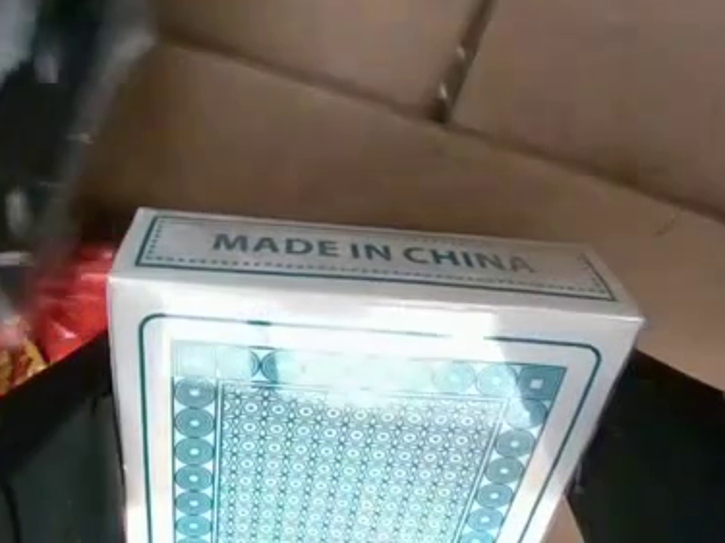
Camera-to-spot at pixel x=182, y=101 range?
About 113 mm.
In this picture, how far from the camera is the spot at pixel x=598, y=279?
I'd estimate 87 mm.
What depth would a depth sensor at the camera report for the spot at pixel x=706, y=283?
131 mm from the camera.
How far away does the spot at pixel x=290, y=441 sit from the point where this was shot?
Somewhere near 85 mm.
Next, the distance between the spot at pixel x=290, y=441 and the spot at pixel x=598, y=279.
46 mm
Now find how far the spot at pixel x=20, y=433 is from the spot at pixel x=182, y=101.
It comes to 70 mm.
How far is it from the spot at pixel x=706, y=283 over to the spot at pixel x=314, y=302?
Approximately 92 mm.
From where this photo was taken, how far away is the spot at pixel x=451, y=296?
79 mm, roughly.
